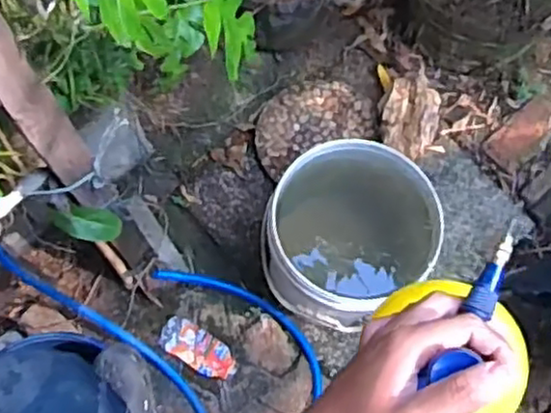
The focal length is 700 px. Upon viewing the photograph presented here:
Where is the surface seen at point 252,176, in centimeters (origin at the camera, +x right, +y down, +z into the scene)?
(-5.4, -6.9, 161.0)

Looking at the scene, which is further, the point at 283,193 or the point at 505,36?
the point at 505,36

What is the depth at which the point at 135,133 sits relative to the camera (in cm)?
154.4

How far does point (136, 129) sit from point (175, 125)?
133 mm

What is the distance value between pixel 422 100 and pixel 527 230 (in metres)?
0.376

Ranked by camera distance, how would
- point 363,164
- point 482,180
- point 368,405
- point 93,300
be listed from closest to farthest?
point 368,405, point 363,164, point 93,300, point 482,180

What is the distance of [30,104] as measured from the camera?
2.762ft

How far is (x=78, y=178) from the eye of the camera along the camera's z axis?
103.3cm

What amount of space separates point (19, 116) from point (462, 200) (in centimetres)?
108.0

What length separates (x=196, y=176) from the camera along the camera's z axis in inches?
63.42

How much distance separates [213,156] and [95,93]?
0.457 m

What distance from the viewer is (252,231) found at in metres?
1.570

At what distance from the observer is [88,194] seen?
1.077m

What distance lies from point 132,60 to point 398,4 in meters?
0.776

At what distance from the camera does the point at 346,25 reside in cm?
176.1

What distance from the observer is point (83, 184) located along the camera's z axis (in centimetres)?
104.9

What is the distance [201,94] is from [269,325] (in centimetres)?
57.1

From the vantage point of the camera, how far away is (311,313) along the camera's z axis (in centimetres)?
134.2

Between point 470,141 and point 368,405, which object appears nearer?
point 368,405

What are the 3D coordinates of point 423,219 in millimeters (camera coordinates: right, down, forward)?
(269, 24, 1292)

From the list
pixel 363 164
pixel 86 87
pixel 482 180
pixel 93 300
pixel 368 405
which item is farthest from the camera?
pixel 482 180

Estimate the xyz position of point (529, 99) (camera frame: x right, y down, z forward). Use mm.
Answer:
(606, -254, 1712)

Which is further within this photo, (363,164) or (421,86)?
(421,86)
